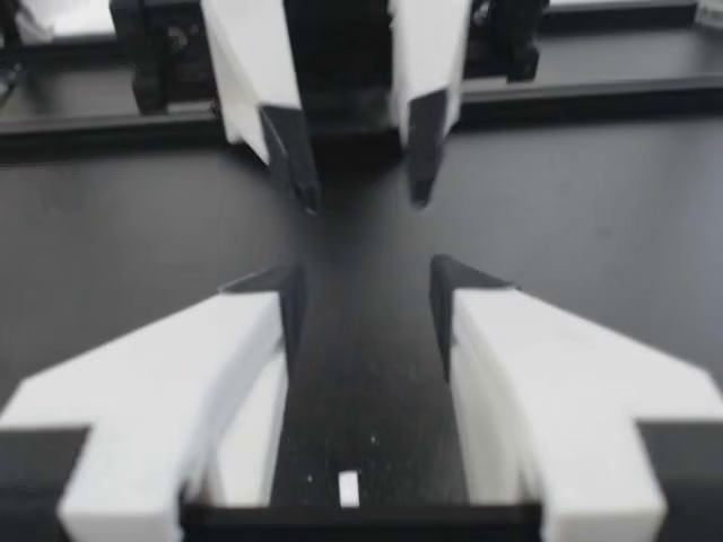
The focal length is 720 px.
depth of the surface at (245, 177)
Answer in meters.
0.574 meters, roughly.
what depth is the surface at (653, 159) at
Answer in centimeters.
Its depth is about 58.0 centimeters.
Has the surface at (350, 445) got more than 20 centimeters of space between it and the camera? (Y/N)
Y
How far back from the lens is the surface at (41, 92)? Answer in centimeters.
Approximately 69.1 centimeters.
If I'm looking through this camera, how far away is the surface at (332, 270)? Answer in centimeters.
48.9 centimeters.
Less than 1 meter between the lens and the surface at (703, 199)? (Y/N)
Y
